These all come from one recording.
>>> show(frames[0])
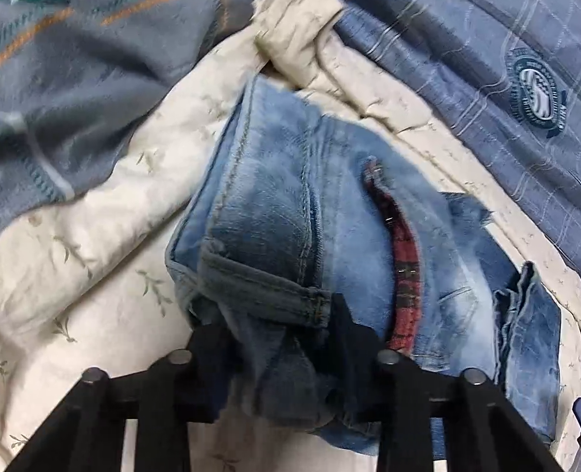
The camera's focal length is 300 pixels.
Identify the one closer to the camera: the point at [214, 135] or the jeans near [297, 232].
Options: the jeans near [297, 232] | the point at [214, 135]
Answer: the jeans near [297, 232]
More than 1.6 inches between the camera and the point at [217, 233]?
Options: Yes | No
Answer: Yes
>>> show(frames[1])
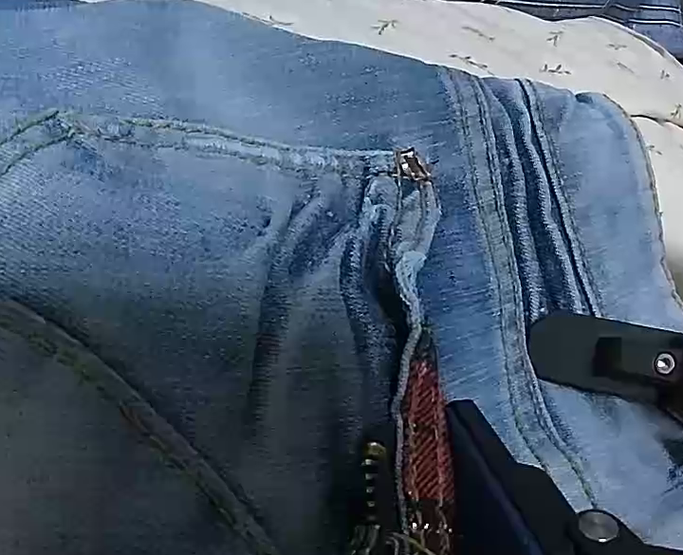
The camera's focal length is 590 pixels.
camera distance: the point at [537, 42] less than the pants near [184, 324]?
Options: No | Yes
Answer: No
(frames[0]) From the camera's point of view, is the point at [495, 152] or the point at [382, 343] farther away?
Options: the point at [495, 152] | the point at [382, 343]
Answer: the point at [495, 152]
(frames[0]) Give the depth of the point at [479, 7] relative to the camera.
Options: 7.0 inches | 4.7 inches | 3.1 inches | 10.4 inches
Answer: 10.4 inches
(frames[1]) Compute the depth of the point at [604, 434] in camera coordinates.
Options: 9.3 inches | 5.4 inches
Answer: 5.4 inches
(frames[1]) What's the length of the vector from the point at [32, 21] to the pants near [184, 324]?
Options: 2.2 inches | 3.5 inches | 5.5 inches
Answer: 3.5 inches
